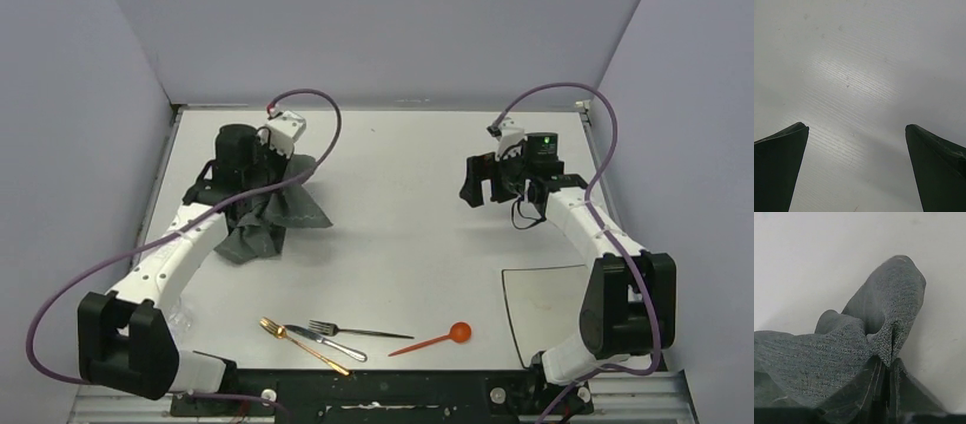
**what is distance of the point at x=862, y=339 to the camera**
16.8 cm

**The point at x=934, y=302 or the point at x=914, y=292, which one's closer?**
the point at x=914, y=292

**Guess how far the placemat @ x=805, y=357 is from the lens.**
18.6 cm

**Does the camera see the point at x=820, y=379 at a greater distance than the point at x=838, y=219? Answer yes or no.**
no

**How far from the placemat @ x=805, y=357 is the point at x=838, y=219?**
25.7 cm

